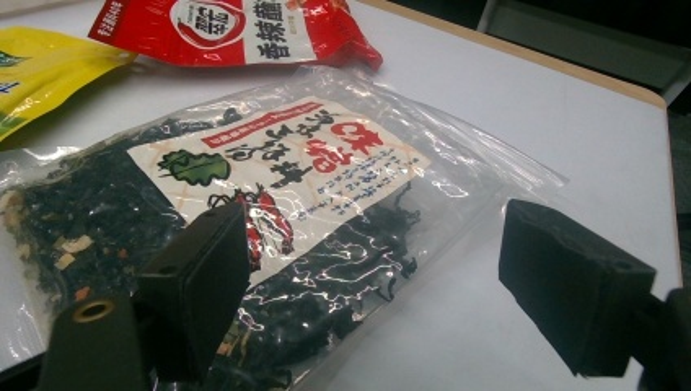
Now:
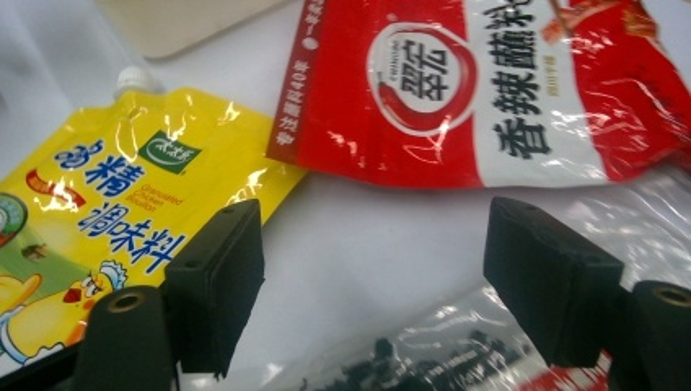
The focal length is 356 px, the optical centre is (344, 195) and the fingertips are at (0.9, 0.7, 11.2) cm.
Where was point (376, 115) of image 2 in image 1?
[177, 36]
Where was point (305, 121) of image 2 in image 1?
[120, 28]
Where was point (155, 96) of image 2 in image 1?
out of view
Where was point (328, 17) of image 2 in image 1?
out of view
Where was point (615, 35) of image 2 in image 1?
[326, 7]
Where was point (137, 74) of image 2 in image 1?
out of view
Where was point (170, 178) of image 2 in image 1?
[3, 68]
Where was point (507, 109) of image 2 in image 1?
[265, 39]
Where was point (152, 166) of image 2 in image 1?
out of view
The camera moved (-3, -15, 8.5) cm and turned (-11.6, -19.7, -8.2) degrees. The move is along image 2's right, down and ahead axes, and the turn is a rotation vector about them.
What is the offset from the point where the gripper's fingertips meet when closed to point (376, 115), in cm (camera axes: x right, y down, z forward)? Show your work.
Match in image 1: (177, 36)
Lens distortion: small
Corrected for the turn = (177, 36) rotated by (11.6, 19.7, 8.2) degrees = (328, -56)
Parallax in y = -56 - 115 = -171 px
Pixels from centre = -56 - 195 = -251 px
Depth = (focal length × move down - pixels from centre × move ahead) / parallax = (356 × (-15) - (-251) × 8.5) / (-171) = (-5340 - (-2133.5)) / (-171) = -3206.5 / (-171) = 18.8 cm
Right of the camera = (x - centre x) × depth / focal length = (376 - 344) × 18.8 / 356 = 1.7 cm
Down from the camera = (y - centre y) × depth / focal length = (115 - 195) × 18.8 / 356 = -4.2 cm
From the fingertips = (right, down, depth) - fingertips = (1.7, -4.2, 18.8) - (0.9, 0.7, 11.2) = (0.8, -4.9, 7.6) cm
Would the fingertips close on that exact spot? no
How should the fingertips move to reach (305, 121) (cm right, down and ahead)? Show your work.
Match in image 1: (120, 28)
Lens distortion: small
Corrected for the turn = (120, 28) rotated by (11.6, 19.7, 8.2) degrees = (278, -62)
Parallax in y = -62 - 121 = -183 px
Pixels from centre = -62 - 195 = -257 px
Depth = (focal length × move down - pixels from centre × move ahead) / parallax = (356 × (-15) - (-257) × 8.5) / (-183) = (-5340 - (-2184.5)) / (-183) = -3155.5 / (-183) = 17.2 cm
Right of the camera = (x - centre x) × depth / focal length = (305 - 344) × 17.2 / 356 = -1.9 cm
Down from the camera = (y - centre y) × depth / focal length = (121 - 195) × 17.2 / 356 = -3.6 cm
From the fingertips = (right, down, depth) - fingertips = (-1.9, -3.6, 17.2) - (0.9, 0.7, 11.2) = (-2.8, -4.3, 6.0) cm
Would the fingertips close on that exact spot? no
